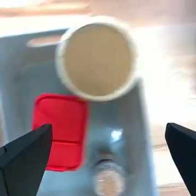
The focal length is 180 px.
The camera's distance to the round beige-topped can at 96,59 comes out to 12 centimetres.
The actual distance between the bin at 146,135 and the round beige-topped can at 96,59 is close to 9 centimetres.
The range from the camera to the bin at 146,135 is 17 centimetres.
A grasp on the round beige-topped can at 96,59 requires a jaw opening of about 6 centimetres.
